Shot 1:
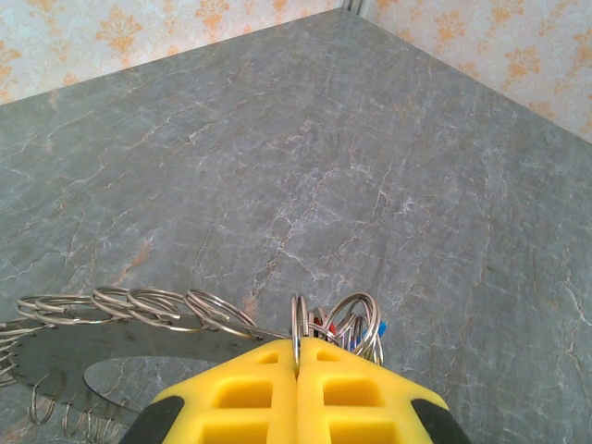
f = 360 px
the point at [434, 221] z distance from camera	38.2 cm
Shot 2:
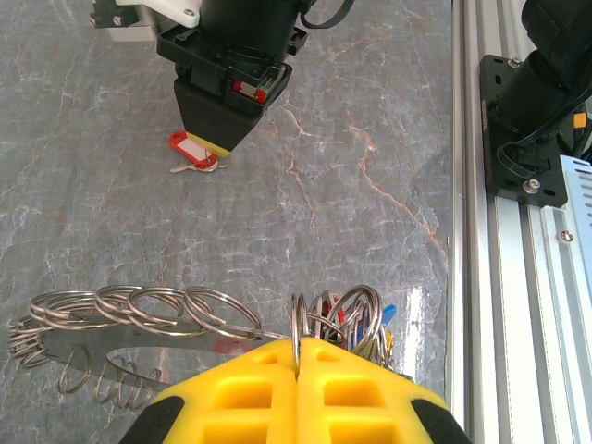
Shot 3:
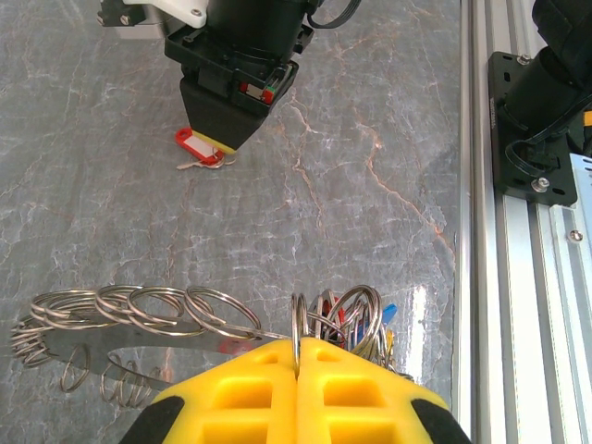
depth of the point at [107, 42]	37.0 cm
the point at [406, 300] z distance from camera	26.3 cm
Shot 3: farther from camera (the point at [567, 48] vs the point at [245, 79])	The point at [567, 48]
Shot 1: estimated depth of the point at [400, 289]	32.2 cm
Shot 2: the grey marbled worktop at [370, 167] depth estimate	32.4 cm
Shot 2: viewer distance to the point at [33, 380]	21.6 cm
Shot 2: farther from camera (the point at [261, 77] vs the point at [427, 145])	The point at [427, 145]
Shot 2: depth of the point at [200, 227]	27.9 cm
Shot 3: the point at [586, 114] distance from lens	37.8 cm
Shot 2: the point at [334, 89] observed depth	37.2 cm
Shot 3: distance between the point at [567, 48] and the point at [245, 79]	24.9 cm
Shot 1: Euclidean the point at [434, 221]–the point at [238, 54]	36.1 cm
